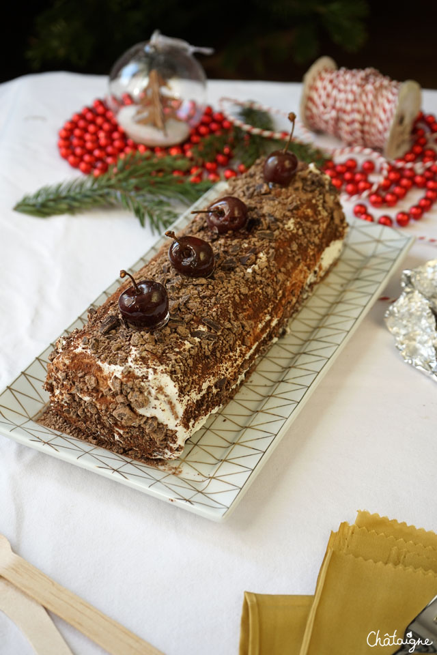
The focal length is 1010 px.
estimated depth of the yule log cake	0.65 m.
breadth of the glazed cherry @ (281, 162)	0.02 m.
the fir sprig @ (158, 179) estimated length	0.25 m.
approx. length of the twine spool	0.10 m.
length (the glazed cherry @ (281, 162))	0.05 m.
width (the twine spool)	0.07 m.
